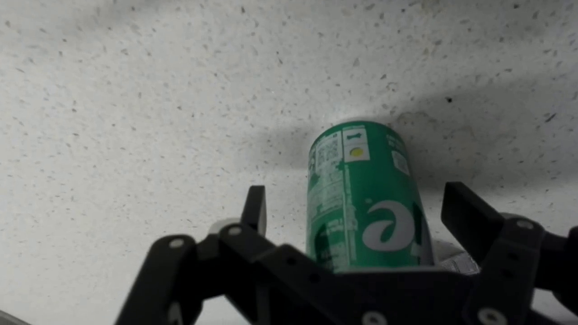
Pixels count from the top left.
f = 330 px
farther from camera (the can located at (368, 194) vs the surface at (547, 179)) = the surface at (547, 179)
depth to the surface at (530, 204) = 22.5 centimetres
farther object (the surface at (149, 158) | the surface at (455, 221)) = the surface at (149, 158)
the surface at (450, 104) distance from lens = 17.4 centimetres
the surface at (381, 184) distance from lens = 14.8 centimetres
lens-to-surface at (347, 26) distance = 14.9 centimetres
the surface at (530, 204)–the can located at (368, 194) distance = 15.3 centimetres
